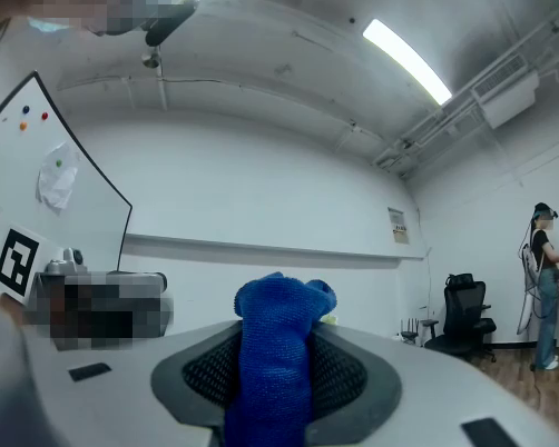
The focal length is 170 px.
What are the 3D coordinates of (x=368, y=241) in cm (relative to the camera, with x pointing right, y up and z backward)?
(107.3, -20.8, -188.0)

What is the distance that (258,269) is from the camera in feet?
4.932

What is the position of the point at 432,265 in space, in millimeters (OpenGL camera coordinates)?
(2515, -624, -2117)

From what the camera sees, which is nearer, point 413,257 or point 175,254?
point 175,254

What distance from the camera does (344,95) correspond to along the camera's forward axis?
1.816 m

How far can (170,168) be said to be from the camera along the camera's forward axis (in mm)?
1418

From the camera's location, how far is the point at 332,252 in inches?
67.64

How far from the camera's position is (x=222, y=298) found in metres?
1.301

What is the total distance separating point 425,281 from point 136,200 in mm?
3907

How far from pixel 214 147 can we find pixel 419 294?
3.429 m

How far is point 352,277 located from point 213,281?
151.9 cm

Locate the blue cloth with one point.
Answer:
(274,379)

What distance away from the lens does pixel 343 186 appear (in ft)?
6.811

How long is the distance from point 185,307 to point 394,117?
342.3cm

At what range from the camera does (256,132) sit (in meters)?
1.933

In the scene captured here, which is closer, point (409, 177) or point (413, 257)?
point (413, 257)

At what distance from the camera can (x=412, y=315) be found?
1.850 m
